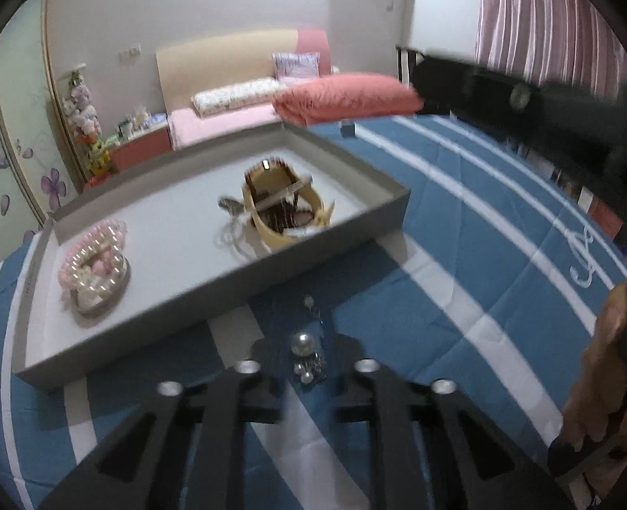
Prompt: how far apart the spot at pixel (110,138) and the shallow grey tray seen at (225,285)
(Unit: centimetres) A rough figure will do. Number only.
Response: 205

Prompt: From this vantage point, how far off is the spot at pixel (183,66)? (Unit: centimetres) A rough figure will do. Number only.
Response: 131

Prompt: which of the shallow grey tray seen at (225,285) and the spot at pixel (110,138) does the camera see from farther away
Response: spot at pixel (110,138)

